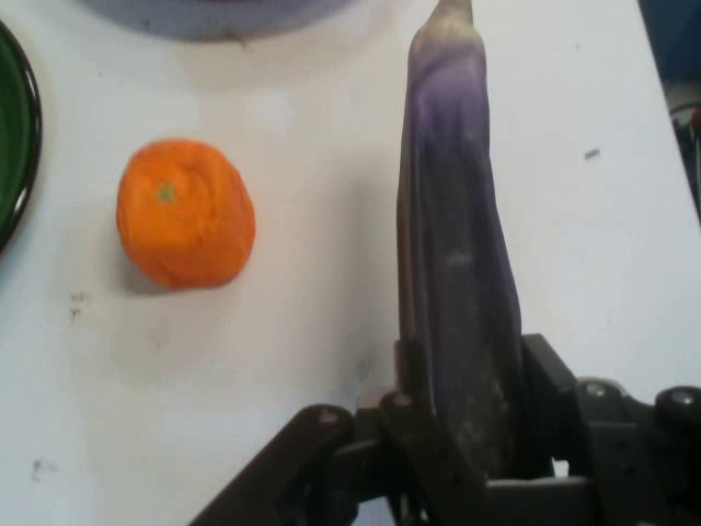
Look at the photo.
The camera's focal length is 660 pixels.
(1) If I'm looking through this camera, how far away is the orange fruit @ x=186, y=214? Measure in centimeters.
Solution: roughly 28 cm
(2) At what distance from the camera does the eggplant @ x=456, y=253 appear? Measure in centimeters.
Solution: roughly 17 cm
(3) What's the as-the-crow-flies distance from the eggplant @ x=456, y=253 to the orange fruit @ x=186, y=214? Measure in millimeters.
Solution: roughly 143 mm
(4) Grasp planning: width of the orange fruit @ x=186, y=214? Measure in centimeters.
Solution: roughly 7 cm
